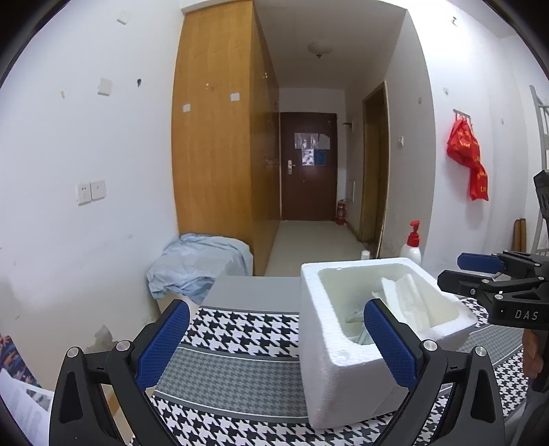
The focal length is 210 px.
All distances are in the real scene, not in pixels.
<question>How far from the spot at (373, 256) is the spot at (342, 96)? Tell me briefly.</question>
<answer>Somewhere around 9.6 feet.</answer>
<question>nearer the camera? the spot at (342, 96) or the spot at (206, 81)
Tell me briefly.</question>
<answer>The spot at (206, 81) is nearer.</answer>
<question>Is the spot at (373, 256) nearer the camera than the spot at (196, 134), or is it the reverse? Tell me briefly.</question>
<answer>The spot at (196, 134) is closest.</answer>
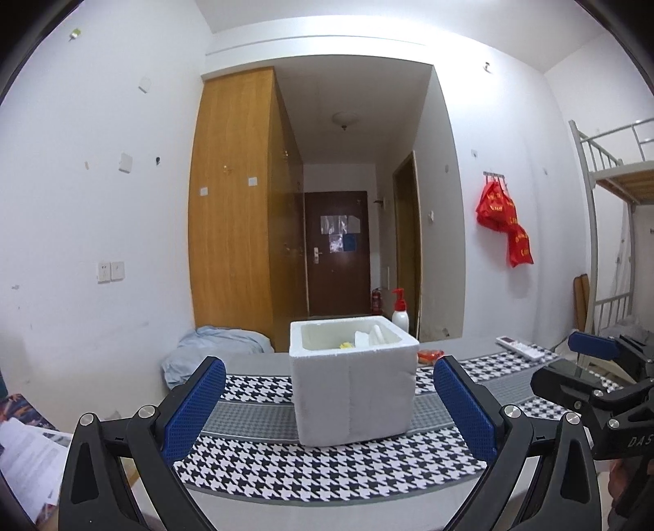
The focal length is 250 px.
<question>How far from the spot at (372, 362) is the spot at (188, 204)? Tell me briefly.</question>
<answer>Somewhere around 5.6 feet.</answer>
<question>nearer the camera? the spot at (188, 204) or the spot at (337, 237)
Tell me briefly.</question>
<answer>The spot at (188, 204) is nearer.</answer>
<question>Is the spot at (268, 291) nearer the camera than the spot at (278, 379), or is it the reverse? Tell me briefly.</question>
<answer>The spot at (278, 379) is closest.</answer>
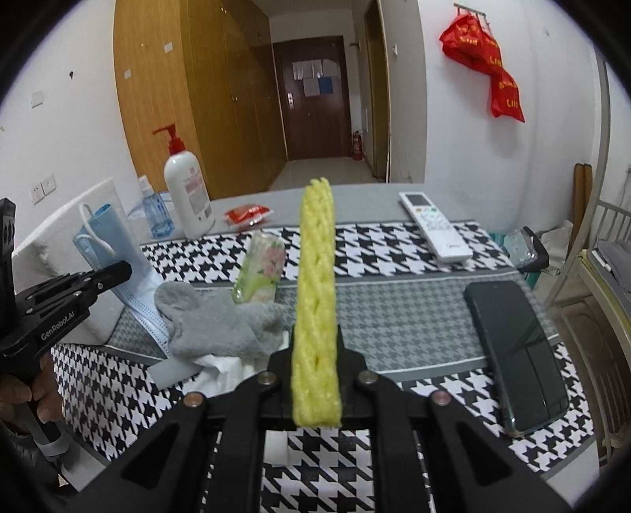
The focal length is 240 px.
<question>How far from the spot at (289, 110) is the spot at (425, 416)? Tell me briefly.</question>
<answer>Somewhere around 12.8 feet.</answer>
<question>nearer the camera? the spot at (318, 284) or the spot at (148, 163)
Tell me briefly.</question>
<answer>The spot at (318, 284) is nearer.</answer>
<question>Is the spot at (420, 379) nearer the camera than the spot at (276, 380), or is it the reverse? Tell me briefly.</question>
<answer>The spot at (276, 380) is closest.</answer>
